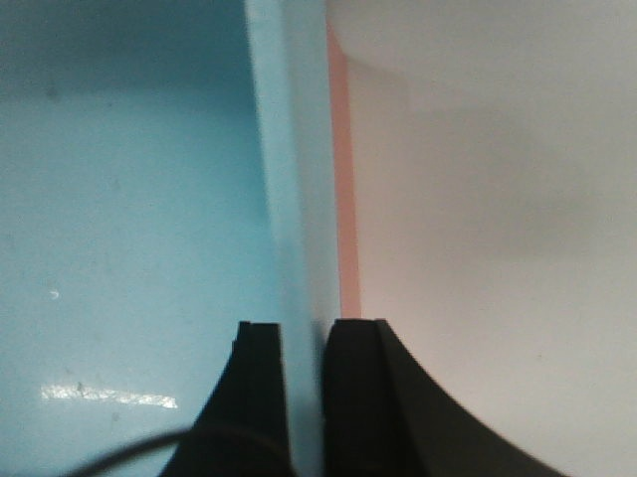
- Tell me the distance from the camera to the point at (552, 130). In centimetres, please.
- Somewhere near 23.0 centimetres.
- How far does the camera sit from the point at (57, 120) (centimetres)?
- I'd estimate 19.8 centimetres.
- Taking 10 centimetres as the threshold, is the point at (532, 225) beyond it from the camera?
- Yes
